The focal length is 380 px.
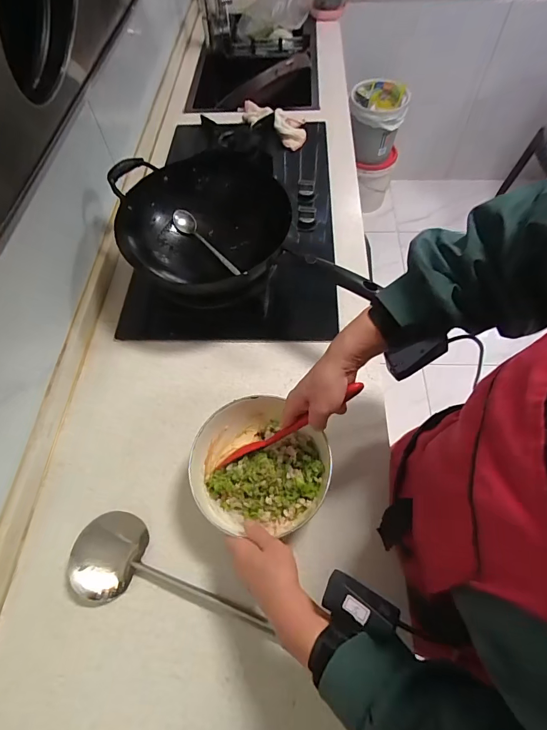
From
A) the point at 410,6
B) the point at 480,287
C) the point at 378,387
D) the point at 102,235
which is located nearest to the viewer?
the point at 480,287

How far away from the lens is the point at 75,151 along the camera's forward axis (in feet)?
2.396

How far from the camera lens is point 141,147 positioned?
3.537ft

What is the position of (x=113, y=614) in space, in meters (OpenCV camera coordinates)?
(-0.221, 0.343, 0.524)

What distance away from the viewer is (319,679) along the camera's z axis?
1.139 feet

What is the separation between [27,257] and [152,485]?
0.451m

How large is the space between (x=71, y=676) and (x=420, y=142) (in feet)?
5.798

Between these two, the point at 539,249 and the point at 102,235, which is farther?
the point at 102,235

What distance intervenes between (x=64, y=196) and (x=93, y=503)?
0.556m

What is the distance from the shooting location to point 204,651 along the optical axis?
1.628 feet

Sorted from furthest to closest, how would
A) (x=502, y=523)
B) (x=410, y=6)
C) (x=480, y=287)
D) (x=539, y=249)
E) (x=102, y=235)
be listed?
(x=410, y=6) → (x=102, y=235) → (x=480, y=287) → (x=539, y=249) → (x=502, y=523)

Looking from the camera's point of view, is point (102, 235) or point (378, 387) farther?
point (102, 235)

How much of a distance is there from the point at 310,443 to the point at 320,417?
0.133 meters

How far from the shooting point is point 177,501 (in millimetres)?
602

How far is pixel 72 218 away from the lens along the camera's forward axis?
0.733 metres

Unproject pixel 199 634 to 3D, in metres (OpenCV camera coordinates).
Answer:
(-0.099, 0.357, 0.506)

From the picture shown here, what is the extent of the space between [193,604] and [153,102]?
1187mm

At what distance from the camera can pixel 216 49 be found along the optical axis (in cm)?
121.2

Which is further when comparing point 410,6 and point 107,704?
point 410,6

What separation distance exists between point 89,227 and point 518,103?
144.4cm

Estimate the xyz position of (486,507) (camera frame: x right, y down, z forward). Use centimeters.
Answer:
(14.6, 9.7, 26.1)

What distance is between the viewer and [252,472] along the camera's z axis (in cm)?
53.4

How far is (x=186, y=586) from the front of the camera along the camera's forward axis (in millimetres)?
531
